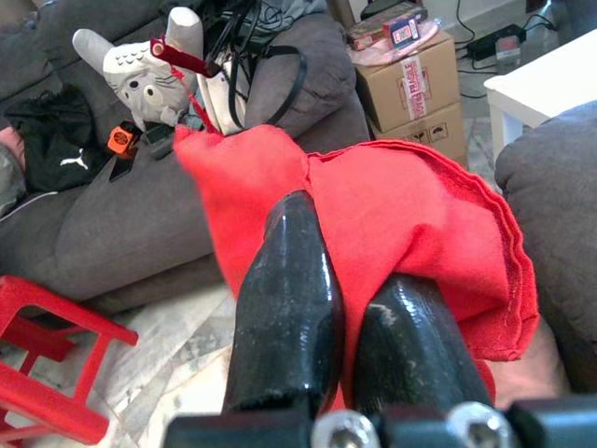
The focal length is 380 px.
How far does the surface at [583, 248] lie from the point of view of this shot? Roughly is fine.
13 inches.

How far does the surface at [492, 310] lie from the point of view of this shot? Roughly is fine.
3 inches.

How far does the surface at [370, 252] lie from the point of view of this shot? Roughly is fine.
2 inches.

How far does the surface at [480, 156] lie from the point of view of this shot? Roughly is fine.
48 inches.

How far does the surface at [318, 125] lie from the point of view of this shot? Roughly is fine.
34 inches.

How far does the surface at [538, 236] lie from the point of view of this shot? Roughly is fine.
15 inches.

